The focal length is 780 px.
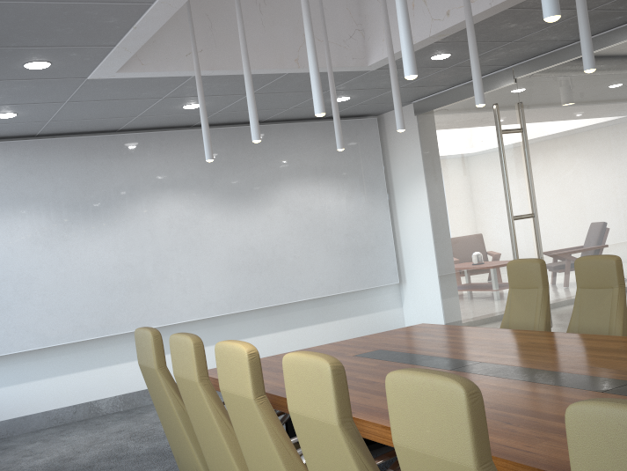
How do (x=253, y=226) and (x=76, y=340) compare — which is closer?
(x=76, y=340)

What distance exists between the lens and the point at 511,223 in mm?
9256

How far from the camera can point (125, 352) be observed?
32.2ft

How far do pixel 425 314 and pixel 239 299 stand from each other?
2810 mm

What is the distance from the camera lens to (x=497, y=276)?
32.4 feet

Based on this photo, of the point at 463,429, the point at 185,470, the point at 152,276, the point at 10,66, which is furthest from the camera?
the point at 152,276

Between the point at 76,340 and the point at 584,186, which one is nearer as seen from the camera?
the point at 584,186

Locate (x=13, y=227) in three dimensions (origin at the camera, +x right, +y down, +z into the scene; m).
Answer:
(-3.51, -0.09, 9.08)

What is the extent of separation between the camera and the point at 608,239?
8295 millimetres

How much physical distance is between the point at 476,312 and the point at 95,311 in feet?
16.0

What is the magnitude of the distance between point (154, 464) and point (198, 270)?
3.47 metres

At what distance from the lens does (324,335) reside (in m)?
11.2

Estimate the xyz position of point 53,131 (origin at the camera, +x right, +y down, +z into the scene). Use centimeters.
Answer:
(-310, -123, 924)

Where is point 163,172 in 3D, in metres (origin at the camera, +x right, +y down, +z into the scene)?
(-1.93, -0.81, 9.98)

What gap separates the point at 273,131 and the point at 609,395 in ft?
24.7

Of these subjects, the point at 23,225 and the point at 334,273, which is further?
the point at 334,273

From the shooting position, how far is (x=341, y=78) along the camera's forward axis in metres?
8.51

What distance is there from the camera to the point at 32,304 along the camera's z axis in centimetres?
913

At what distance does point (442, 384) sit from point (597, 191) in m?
6.58

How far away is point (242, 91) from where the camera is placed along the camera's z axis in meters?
8.41

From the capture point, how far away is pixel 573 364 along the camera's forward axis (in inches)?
186

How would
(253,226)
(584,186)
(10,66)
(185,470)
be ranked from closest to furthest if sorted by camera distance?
(185,470) < (10,66) < (584,186) < (253,226)

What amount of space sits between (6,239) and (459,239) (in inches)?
224
